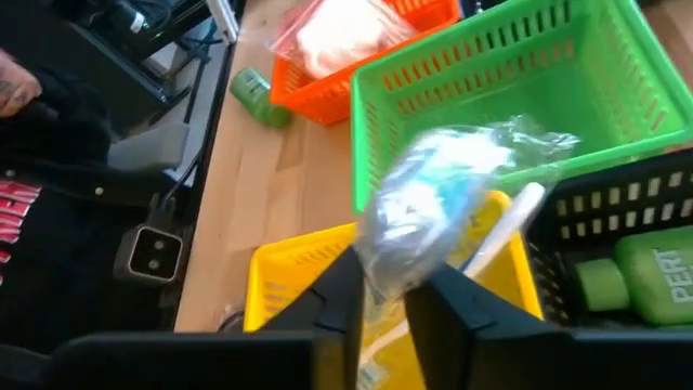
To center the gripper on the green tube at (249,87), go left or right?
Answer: left
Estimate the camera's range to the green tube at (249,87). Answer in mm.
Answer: 366
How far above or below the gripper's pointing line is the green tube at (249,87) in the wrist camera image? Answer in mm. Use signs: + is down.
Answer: -32
